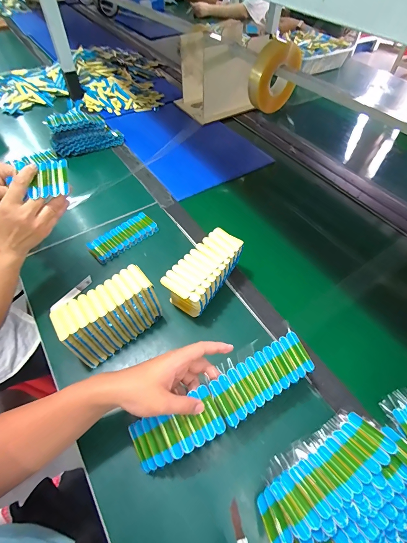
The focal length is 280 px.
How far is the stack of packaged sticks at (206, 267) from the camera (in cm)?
53.6
